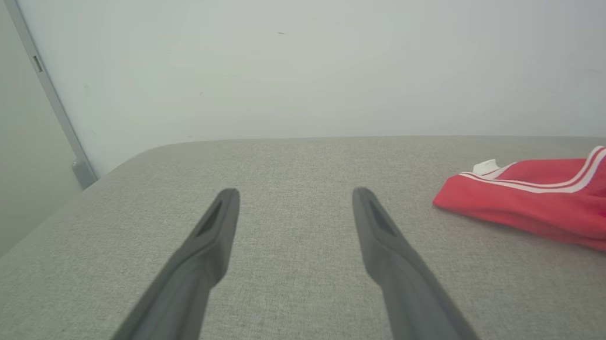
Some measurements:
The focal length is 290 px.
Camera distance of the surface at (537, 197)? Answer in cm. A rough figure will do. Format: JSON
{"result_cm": 24}
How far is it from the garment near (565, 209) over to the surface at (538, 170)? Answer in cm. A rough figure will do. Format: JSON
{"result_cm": 6}
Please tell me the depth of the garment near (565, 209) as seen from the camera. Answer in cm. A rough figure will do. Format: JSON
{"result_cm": 23}
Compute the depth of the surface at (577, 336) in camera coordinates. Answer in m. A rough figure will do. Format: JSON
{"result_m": 0.18}
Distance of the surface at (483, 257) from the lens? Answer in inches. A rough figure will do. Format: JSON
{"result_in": 9}
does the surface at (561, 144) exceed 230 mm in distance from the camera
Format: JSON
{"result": true}
